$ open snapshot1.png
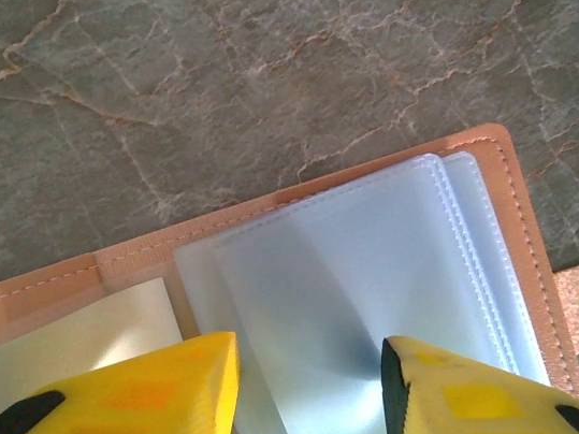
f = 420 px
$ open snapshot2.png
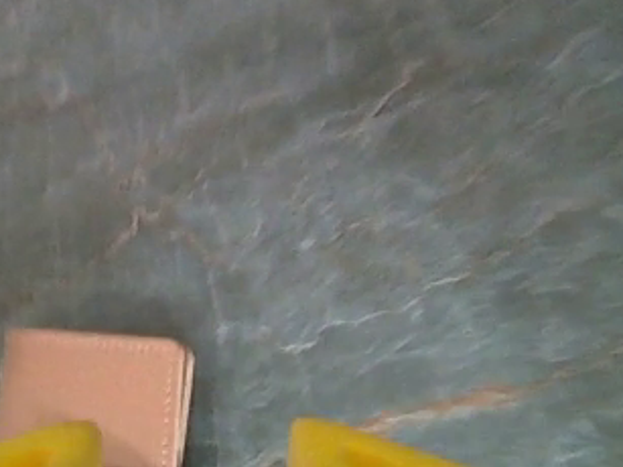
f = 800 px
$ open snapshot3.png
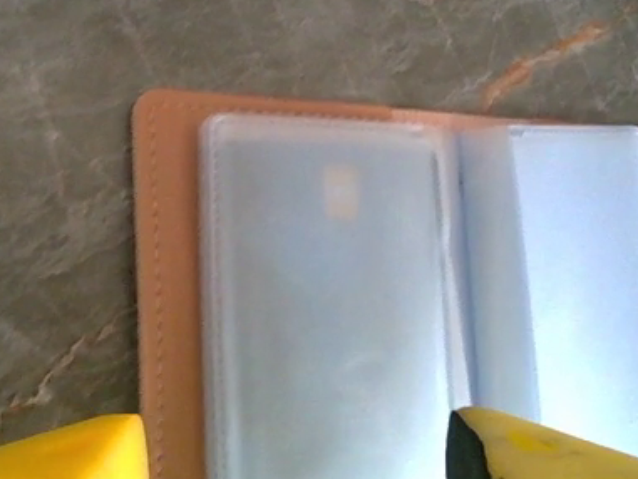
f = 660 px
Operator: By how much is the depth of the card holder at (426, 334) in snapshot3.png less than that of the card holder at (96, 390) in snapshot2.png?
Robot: 4.1 inches.
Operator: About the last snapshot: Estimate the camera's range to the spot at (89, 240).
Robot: 4.8 inches.
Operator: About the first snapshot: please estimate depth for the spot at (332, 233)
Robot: 4.0 inches.
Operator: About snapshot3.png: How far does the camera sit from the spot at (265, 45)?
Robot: 5.5 inches.
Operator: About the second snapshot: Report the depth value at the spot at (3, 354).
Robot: 11.6 inches.
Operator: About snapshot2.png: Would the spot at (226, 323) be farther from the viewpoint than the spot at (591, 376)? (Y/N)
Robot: Y.
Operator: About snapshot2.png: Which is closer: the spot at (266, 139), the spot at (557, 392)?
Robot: The spot at (557, 392).
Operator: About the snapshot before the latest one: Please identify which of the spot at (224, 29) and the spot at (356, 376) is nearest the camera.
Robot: The spot at (356, 376).
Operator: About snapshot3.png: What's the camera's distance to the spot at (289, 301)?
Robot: 5.1 inches.
